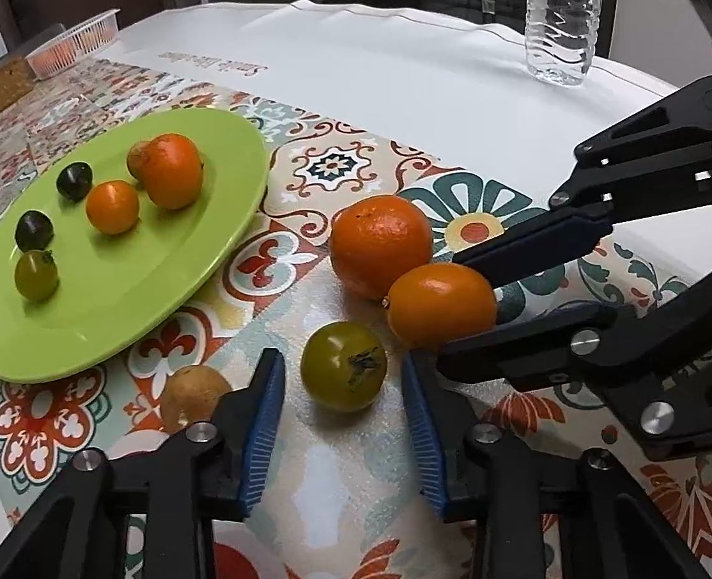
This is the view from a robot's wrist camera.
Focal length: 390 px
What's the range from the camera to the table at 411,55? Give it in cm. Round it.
32 centimetres.
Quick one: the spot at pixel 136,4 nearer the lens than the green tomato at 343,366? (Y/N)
N.
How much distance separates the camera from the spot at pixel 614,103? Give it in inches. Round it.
10 inches.
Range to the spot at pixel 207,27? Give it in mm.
522 millimetres.
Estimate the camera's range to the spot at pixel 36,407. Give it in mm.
134 millimetres.
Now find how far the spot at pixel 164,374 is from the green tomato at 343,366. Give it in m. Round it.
0.08 metres.
